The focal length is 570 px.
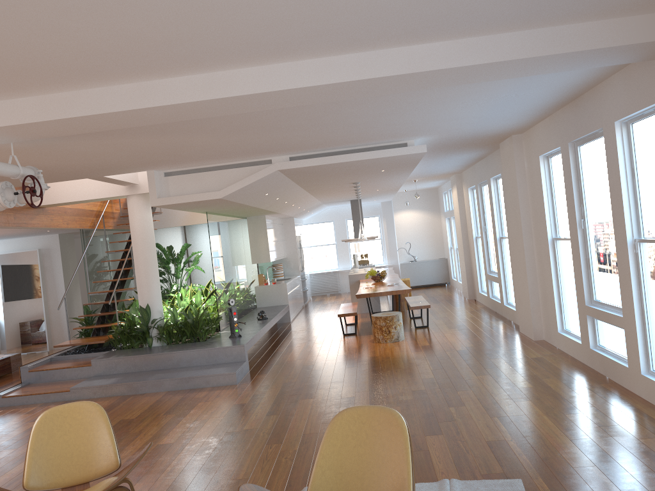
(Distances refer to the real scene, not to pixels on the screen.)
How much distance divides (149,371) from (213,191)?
255cm

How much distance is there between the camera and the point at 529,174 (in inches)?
285

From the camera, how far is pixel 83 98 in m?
3.78

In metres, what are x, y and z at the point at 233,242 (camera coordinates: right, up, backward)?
(-1.73, 0.05, -10.39)

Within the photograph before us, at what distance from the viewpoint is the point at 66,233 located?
11.8 meters

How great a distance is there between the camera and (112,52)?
10.4 feet

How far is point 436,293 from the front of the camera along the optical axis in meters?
14.0

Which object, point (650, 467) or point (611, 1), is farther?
point (650, 467)

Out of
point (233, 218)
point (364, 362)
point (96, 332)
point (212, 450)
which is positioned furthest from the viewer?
point (233, 218)

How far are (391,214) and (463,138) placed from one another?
9.37 metres

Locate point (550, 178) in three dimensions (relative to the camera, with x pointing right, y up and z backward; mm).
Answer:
(2661, 806, -6771)

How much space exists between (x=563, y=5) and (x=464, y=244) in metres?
9.15

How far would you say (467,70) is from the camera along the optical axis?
3.73 meters

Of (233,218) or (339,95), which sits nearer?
(339,95)

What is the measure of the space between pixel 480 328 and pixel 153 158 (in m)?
5.44

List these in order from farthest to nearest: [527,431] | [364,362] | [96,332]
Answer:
[96,332], [364,362], [527,431]

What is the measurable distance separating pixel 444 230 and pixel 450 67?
40.4 ft

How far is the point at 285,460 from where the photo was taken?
14.0ft

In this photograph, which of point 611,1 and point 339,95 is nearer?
point 611,1

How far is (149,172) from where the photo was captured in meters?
6.97

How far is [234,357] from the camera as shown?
746 cm

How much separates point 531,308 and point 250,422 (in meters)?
4.09

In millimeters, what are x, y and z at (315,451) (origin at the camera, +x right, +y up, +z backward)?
(-97, -1598, -4409)
